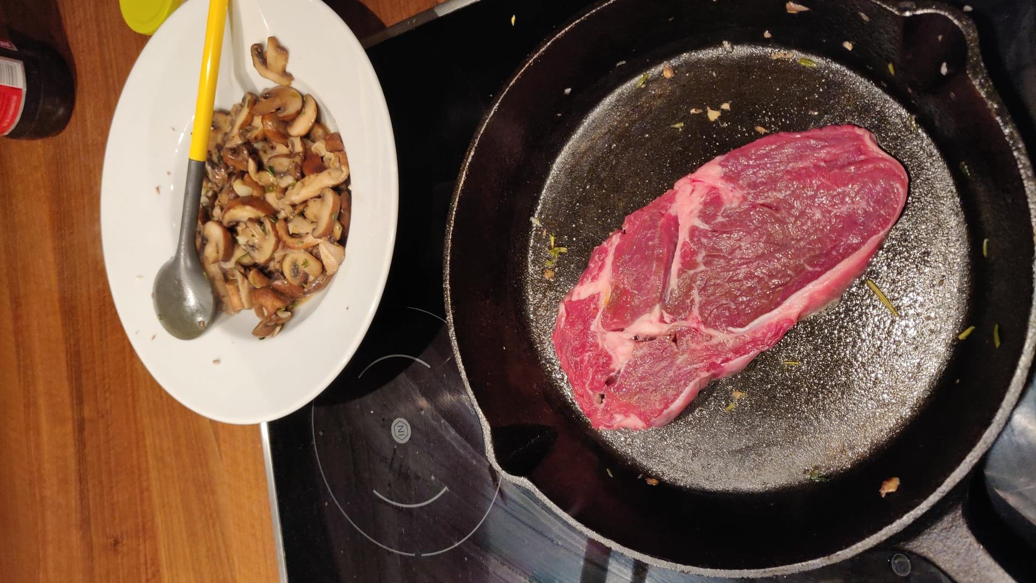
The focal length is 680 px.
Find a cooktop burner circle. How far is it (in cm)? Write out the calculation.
Location: (403, 439)
Edges: (384, 306), (422, 555)
Size in pixels = √((422 − 384)² + (555 − 306)²) = 252 px
True size ≈ 15.0 cm
Depth = focal length × true size ÷ size in pixels = 680 × 15.0 ÷ 252 = 40.5 cm
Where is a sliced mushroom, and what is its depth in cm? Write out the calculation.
Location: (314, 185)
Edges: (281, 201), (347, 170)
Size in pixels = √((347 − 281)² + (201 − 170)²) = 73 px
True size ≈ 4.1 cm
Depth = focal length × true size ÷ size in pixels = 680 × 4.1 ÷ 73 = 38.2 cm
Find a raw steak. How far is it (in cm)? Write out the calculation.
Location: (724, 269)
Edges: (572, 387), (880, 150)
Size in pixels = √((880 − 572)² + (387 − 150)²) = 389 px
True size ≈ 19.7 cm
Depth = focal length × true size ÷ size in pixels = 680 × 19.7 ÷ 389 = 34.4 cm
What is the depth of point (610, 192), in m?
0.392
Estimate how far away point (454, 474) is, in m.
0.397
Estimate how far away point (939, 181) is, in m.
0.337
